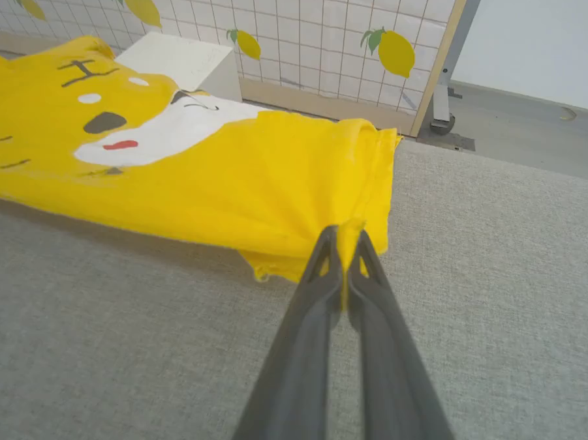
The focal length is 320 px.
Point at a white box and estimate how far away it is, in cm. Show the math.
Location: (183, 59)
Edges: (123, 51), (237, 74)
Size in the image = sqrt((237 - 123)^2 + (74 - 51)^2) = 116 px
Real size: about 25.3 cm
Depth = focal length * real size / size in the image = 320 * 25.3 / 116 = 69.8 cm
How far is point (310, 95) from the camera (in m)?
0.806
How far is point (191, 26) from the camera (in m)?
0.735
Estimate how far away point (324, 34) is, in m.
0.679
